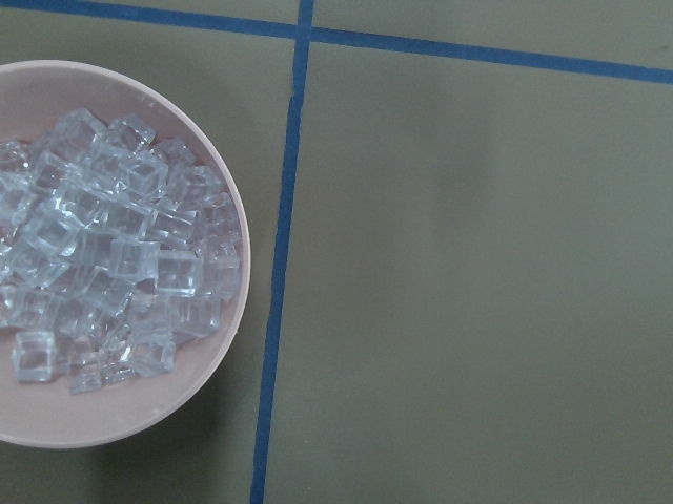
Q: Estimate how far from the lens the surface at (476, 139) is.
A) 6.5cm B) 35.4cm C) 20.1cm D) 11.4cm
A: B)
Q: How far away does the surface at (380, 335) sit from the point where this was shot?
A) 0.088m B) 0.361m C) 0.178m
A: B)
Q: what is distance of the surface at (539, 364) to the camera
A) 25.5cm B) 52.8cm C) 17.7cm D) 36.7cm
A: D)
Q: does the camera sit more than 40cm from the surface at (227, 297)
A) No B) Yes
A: A)
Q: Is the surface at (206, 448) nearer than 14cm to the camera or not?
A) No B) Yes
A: A)
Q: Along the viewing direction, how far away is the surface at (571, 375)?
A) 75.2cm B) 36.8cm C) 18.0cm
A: B)
